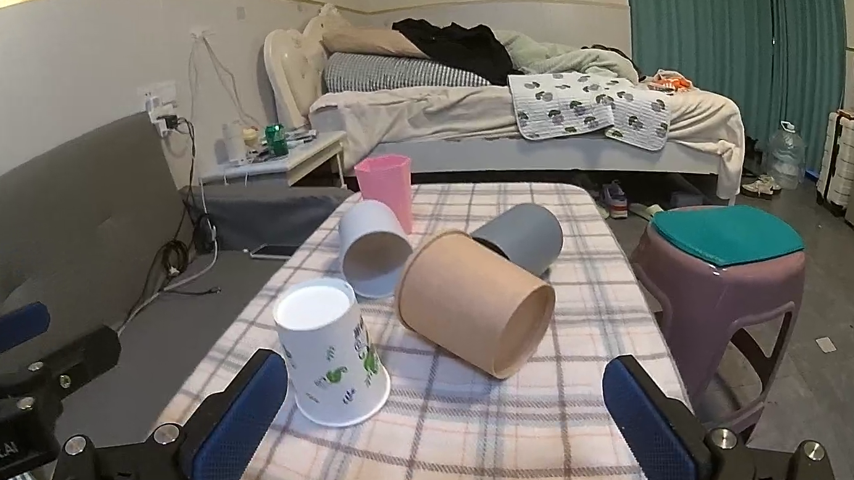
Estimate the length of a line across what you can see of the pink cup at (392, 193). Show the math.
Actual size ≈ 5.9 cm
Edge pixels: (362, 195), (411, 193)
Size in the image = √((411 − 362)² + (195 − 193)²) = 49 px
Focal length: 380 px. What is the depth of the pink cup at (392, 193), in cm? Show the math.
Depth = focal length × actual size / size in the image = 380 × 5.9 / 49 = 45.8 cm
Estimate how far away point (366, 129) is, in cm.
152.0
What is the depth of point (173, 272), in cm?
79.8
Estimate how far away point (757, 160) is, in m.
2.244
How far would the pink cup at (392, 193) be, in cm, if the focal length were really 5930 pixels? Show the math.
Depth = focal length × actual size / size in the image = 5930 × 5.9 / 49 = 714.0 cm
